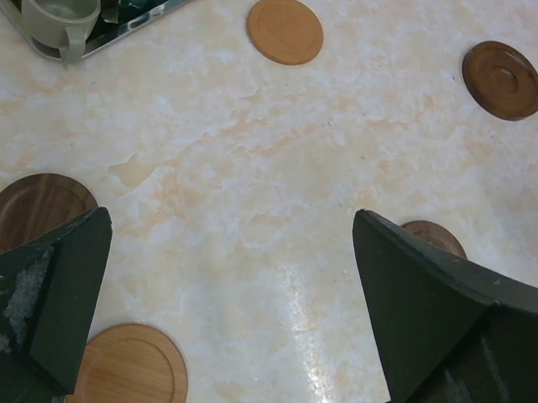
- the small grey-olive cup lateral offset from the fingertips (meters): 0.157 left
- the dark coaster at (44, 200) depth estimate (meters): 0.355
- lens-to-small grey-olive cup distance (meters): 0.394
